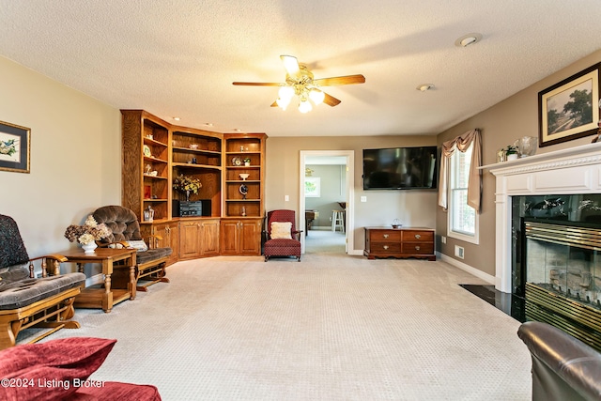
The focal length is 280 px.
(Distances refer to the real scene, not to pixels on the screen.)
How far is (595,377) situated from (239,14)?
2.63m

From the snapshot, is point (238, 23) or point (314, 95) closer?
point (238, 23)

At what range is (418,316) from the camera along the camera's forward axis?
9.20 ft

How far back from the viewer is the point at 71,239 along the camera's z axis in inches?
122

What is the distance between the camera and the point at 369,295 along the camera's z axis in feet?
11.3

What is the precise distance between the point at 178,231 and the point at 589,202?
5602 mm

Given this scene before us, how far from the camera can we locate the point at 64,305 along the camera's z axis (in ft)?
8.94

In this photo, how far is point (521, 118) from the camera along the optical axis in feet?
11.4

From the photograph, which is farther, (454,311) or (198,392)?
(454,311)

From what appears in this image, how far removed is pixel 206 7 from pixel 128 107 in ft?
9.71

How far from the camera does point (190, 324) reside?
2.64 metres

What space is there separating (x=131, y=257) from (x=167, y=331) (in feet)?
4.09

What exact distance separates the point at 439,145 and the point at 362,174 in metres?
1.64

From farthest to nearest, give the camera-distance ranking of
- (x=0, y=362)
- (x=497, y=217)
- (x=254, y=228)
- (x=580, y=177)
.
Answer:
(x=254, y=228) > (x=497, y=217) > (x=580, y=177) > (x=0, y=362)

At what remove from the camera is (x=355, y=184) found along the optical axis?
6.11 metres

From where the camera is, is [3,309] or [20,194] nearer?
[3,309]

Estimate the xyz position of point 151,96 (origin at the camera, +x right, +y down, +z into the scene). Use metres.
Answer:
(-1.96, -1.37, 3.72)

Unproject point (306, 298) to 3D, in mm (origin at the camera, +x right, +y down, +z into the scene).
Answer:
(72, 1157, 3355)

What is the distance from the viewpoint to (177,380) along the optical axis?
5.94 ft

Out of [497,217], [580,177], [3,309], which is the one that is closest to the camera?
[3,309]

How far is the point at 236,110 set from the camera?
426 centimetres

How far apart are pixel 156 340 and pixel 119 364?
372 mm

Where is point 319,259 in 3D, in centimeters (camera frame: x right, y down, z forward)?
(38, 116, 557)
